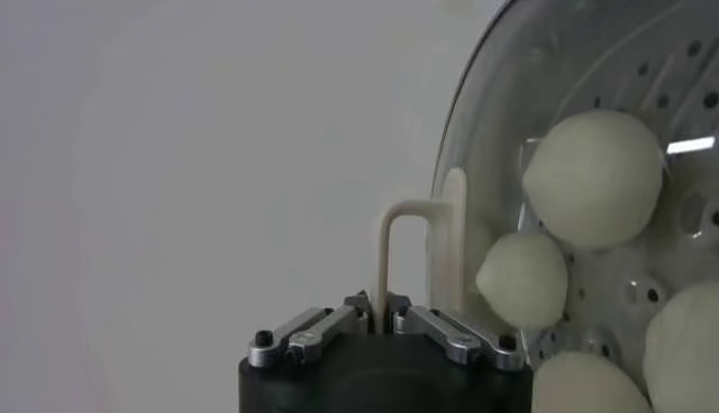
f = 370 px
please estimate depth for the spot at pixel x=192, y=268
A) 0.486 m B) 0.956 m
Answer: A
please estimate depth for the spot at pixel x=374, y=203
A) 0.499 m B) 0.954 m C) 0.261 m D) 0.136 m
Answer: A
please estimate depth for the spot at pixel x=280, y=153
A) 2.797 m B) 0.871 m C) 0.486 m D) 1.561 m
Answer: C
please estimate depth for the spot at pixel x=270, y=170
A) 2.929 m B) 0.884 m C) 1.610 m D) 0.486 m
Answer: D
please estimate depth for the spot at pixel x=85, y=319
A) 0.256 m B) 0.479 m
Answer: B
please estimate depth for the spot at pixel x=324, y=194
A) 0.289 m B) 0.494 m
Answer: B
